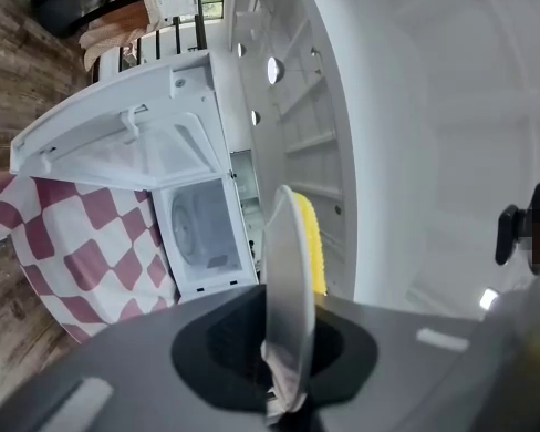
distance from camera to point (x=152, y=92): 85mm
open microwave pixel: (x=204, y=235)
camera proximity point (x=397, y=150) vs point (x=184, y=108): Point (x=184, y=108)
